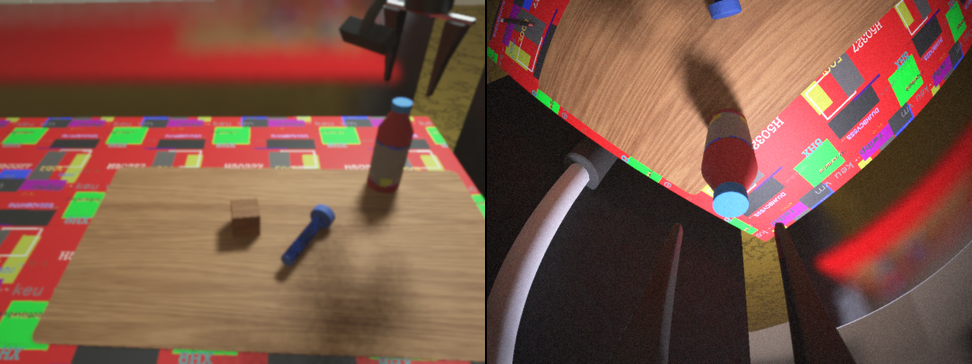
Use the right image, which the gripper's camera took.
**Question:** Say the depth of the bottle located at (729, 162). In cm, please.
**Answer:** roughly 18.3 cm

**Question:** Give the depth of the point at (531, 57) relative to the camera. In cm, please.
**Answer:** roughly 19.2 cm

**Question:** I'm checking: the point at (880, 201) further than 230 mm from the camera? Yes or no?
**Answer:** yes

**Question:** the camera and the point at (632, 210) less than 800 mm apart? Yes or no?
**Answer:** yes

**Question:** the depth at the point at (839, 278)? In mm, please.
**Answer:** roughly 395 mm

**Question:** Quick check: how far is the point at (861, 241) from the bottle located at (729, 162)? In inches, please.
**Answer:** roughly 16.1 in

